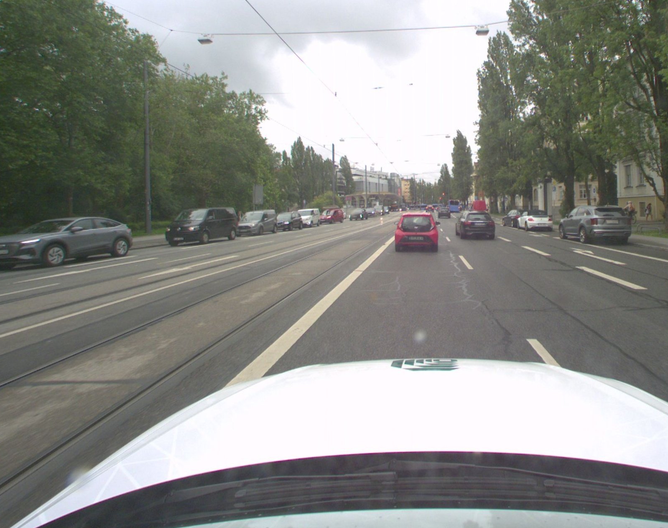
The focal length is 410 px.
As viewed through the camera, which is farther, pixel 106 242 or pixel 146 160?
pixel 146 160

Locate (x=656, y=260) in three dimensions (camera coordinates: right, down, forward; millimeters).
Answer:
(9204, 14, 10103)

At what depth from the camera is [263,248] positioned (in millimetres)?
18096

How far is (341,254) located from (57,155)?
68.5 ft

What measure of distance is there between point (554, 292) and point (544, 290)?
30cm

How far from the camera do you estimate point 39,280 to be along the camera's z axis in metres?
12.0

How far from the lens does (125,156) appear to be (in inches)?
1291

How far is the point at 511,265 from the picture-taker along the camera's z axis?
10.2 metres

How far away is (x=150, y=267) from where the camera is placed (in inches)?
522

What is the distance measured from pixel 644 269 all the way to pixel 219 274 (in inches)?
415

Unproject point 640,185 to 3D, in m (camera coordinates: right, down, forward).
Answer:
(26.38, -6.36, 29.92)

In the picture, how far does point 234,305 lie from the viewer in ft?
23.6

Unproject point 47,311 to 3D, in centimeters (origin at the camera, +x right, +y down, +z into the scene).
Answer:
(-436, 64, 769)

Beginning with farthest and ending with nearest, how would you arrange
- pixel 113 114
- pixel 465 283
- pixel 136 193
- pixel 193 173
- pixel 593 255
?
pixel 193 173 → pixel 136 193 → pixel 113 114 → pixel 593 255 → pixel 465 283

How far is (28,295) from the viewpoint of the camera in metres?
9.65

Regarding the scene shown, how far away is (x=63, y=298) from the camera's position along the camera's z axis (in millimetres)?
8815

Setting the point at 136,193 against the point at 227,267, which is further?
the point at 136,193

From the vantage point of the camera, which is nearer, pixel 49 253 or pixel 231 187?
pixel 49 253

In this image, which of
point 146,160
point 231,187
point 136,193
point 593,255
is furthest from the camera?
point 231,187

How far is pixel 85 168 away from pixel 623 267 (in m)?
28.7

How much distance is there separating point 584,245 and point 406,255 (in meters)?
8.22

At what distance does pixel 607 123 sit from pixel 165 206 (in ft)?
130

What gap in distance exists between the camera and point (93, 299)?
28.0 ft
